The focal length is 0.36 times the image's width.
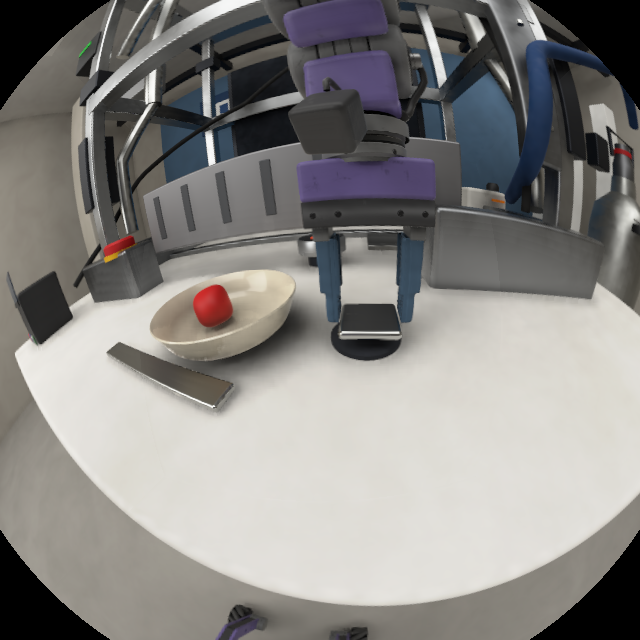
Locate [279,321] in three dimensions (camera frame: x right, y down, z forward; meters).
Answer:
(-0.037, 0.001, 0.210)

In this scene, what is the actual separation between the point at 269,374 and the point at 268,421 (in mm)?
50

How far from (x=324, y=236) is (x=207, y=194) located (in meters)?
0.332

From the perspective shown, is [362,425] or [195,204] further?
[195,204]

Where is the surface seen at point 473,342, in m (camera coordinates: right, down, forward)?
(0.154, 0.023, 0.196)

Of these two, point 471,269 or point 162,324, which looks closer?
point 162,324

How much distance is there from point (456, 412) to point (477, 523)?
8.1 cm

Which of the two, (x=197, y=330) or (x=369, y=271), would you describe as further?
(x=369, y=271)

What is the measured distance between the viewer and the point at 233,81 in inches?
25.97

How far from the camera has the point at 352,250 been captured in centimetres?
51.9

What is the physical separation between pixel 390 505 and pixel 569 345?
27.6 cm

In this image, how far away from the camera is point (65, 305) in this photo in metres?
0.369

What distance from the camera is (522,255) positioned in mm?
245

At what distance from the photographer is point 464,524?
69 mm

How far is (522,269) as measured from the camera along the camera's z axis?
0.256 meters

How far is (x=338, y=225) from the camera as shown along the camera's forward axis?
0.496 ft

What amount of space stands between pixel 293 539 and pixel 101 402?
23.6cm

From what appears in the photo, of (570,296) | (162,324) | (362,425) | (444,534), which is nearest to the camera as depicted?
(444,534)

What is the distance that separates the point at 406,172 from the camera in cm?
12.3

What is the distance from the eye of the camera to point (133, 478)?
0.319 feet

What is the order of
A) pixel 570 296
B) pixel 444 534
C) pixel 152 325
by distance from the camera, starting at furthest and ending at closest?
pixel 570 296 > pixel 152 325 > pixel 444 534

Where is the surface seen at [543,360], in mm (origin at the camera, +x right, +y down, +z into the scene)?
(225, 41, 152)

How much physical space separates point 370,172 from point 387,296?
191 millimetres
